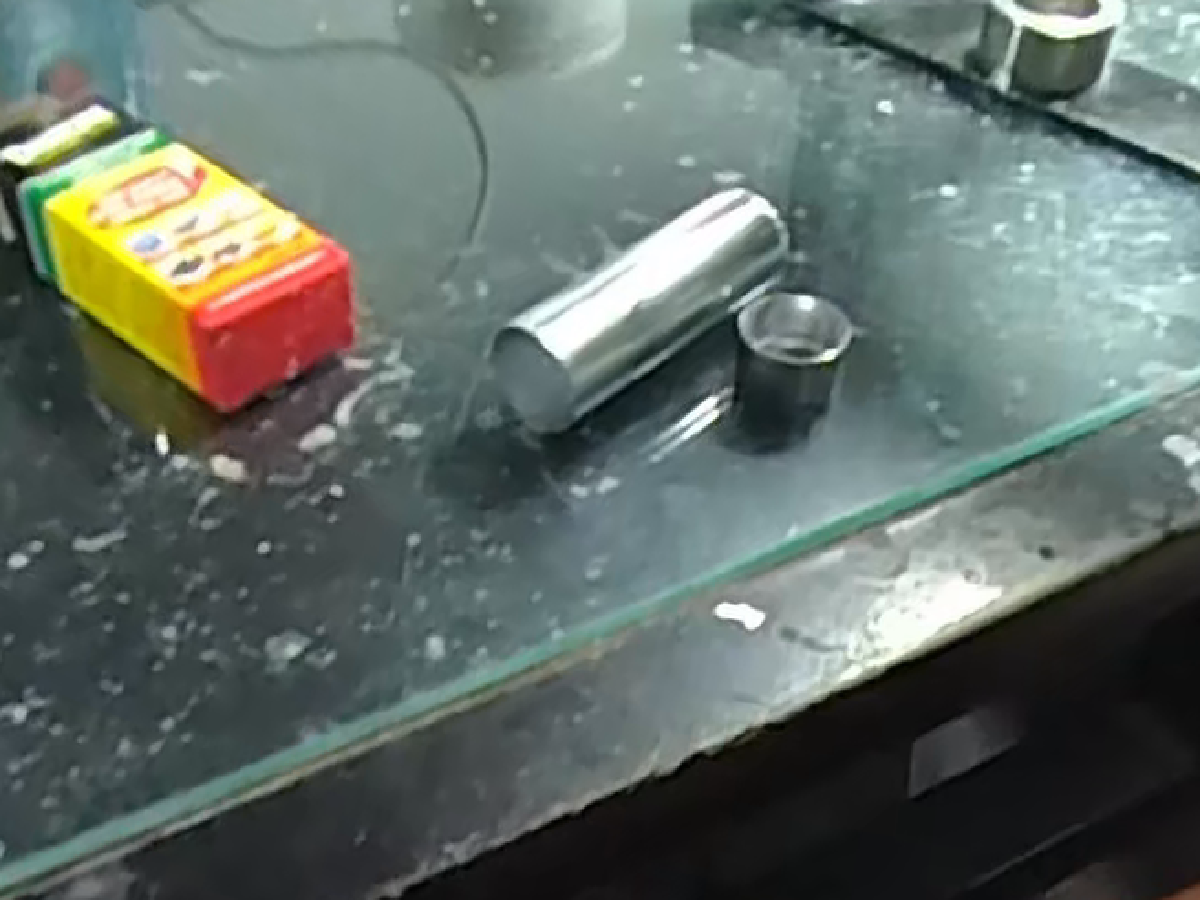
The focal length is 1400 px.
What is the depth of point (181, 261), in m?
0.32
